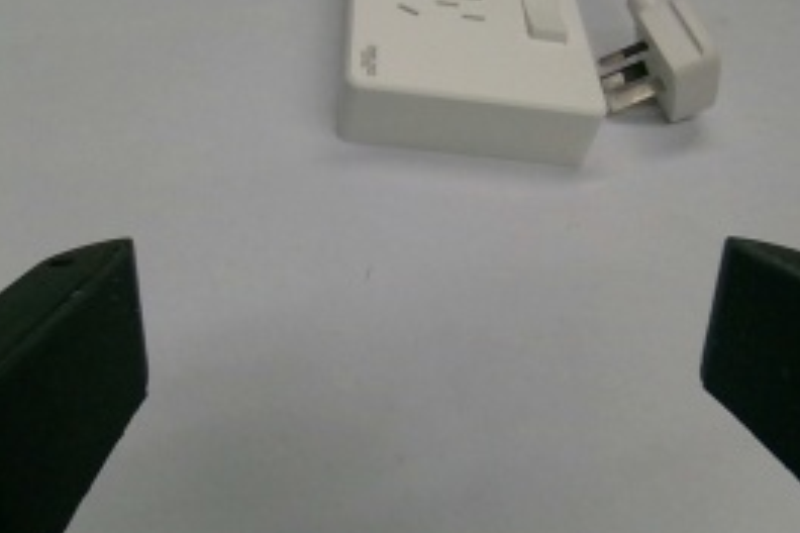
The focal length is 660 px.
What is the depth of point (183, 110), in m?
0.218
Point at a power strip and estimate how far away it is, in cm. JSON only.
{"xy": [474, 80], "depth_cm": 21.0}
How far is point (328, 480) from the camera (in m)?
0.157
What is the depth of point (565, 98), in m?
0.212
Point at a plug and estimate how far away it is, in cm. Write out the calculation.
Pixel: (665, 71)
Edges: (660, 4), (660, 110)
Size in pixels = 110 - 4 = 106 px
Real size ≈ 3.8 cm
Distance = focal length × real size / size in pixels = 660 × 3.8 / 106 = 23.7 cm
